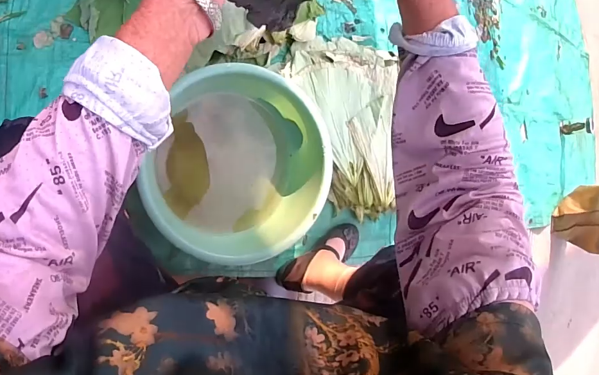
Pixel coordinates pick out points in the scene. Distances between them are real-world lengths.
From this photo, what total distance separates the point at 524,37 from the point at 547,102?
299 mm

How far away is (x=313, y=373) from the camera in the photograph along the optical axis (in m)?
0.254

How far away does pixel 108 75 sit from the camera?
219mm

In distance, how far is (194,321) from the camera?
25.6 cm

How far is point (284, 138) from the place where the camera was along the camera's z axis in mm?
781

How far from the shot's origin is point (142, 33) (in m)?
0.231

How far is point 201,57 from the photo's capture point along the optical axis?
0.671m

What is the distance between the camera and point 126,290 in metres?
0.373

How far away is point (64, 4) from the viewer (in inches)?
23.09

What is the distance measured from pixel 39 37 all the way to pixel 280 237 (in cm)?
58.2

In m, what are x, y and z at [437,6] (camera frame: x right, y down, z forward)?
(0.118, -0.136, 0.278)

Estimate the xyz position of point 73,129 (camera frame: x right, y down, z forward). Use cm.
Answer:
(-14.3, -3.6, 21.9)

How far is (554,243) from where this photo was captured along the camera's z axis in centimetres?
152.8

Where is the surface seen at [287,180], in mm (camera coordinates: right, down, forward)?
(-23, -13, 786)
